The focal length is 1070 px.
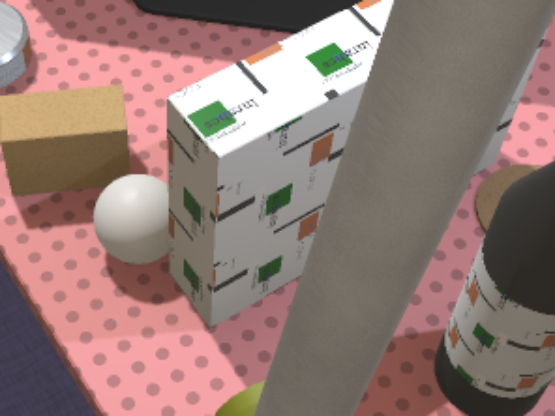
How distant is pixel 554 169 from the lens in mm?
586

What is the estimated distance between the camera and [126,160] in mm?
816

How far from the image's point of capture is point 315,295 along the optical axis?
0.46 meters

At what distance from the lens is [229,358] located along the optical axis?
76.3 centimetres

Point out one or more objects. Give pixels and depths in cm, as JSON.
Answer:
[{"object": "ball", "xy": [134, 218], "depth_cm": 75.2}, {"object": "bottle", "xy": [548, 259], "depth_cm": 59.6}]

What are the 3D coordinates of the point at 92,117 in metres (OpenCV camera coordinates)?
(-0.138, -0.068, 0.790)

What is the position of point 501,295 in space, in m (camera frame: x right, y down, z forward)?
(0.129, 0.051, 0.637)

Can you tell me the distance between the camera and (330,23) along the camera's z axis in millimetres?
675

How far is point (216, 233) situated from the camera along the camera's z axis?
2.209 ft

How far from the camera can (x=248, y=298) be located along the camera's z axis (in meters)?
0.78

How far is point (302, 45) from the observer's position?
2.173 ft
